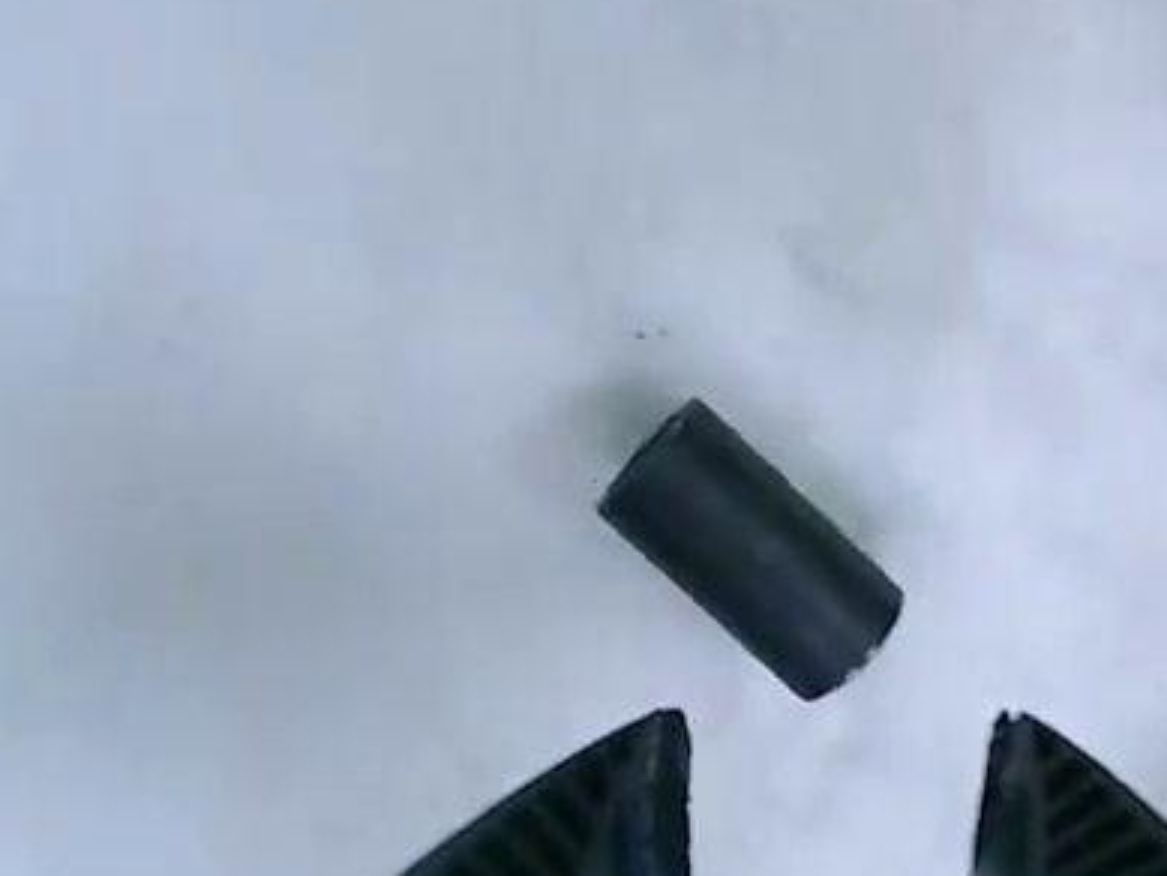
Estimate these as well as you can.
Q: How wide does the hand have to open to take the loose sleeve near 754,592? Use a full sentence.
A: A grasp on the loose sleeve near 754,592 requires a jaw opening of about 0.018 metres.
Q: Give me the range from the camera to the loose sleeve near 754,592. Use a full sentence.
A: The camera's distance to the loose sleeve near 754,592 comes out to 0.159 metres.
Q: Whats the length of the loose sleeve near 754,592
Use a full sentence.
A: Tip to tip, the loose sleeve near 754,592 measures about 0.037 metres.
